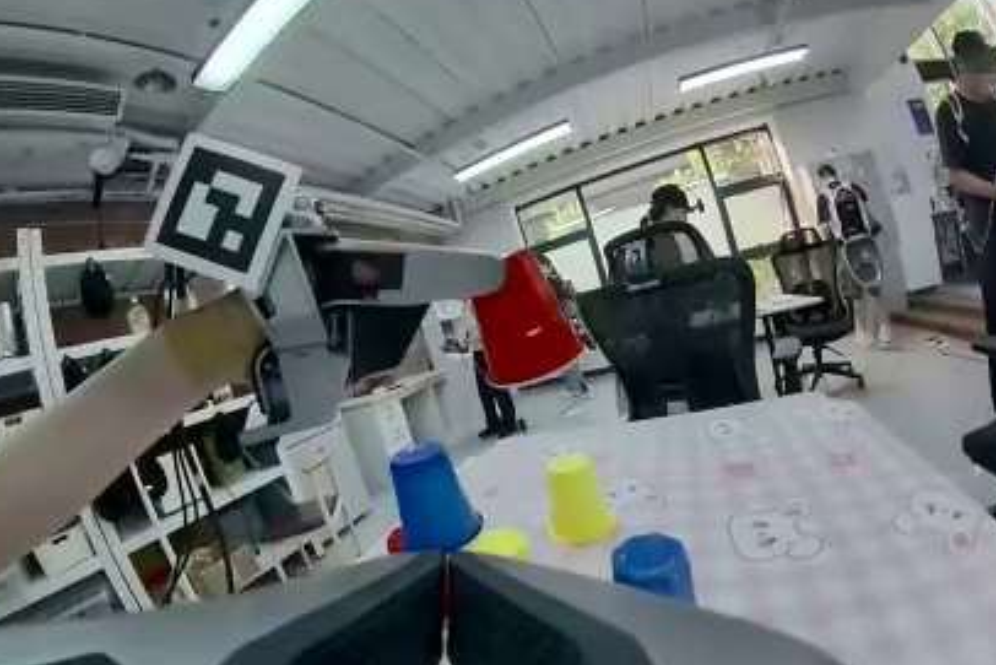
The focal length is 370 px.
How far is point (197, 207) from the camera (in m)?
0.15
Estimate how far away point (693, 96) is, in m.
3.10
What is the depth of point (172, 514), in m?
1.45
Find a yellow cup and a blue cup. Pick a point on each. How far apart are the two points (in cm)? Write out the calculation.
Yellow cup: pixel (577, 514), depth ≈ 35.7 cm
Blue cup: pixel (430, 499), depth ≈ 28.8 cm
Difference in the image plane ≈ 15.5 cm
Depth difference = 35.7 - 28.8 = 6.9 cm
Straight-line distance = sqrt(difference in the image plane^2 + depth difference^2) = sqrt(15.5^2 + 6.9^2) = 17.0 cm
